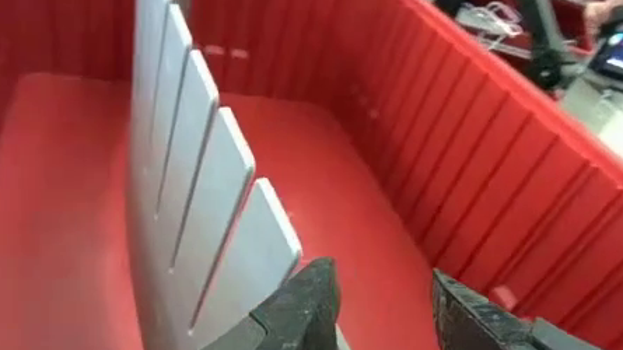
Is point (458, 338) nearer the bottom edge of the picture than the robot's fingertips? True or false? True.
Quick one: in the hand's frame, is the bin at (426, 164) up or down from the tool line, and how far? Down: 1.6 inches.
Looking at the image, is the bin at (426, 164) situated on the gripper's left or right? right
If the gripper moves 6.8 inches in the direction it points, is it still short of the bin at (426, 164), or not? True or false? True.
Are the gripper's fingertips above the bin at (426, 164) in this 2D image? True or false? False.
